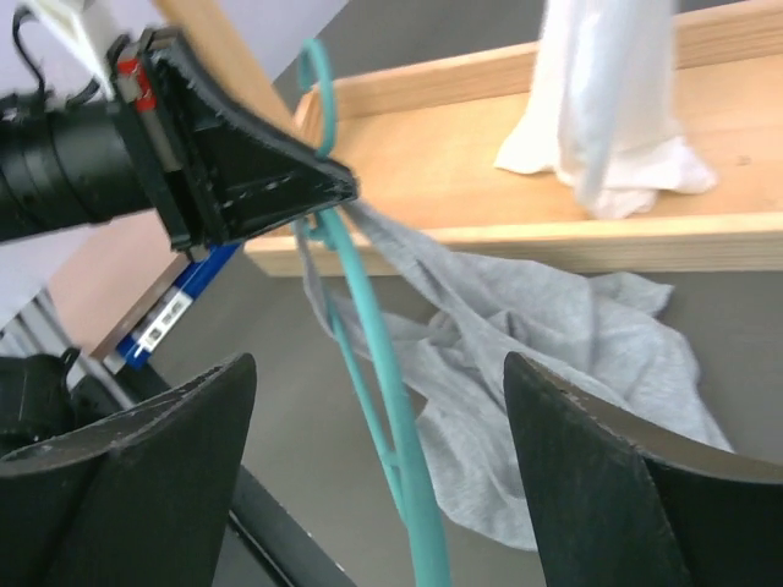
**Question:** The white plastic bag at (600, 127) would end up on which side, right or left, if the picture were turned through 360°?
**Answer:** right

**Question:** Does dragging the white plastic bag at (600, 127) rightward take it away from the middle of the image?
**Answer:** yes

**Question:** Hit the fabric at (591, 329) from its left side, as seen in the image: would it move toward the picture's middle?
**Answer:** no

